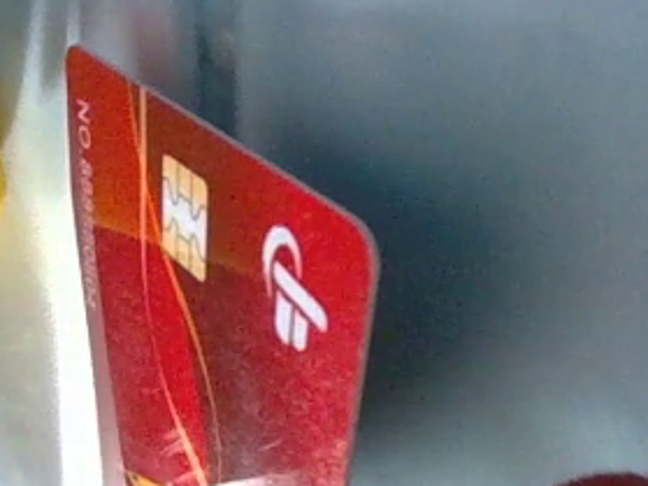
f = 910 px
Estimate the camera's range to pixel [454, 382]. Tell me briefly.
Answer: Pixel [454, 382] sits 9.9 cm from the camera.
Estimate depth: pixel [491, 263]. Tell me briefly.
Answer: The depth of pixel [491, 263] is 9.3 cm.
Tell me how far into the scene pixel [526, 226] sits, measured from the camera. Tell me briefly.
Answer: From the lens, pixel [526, 226] is about 9.0 cm away.
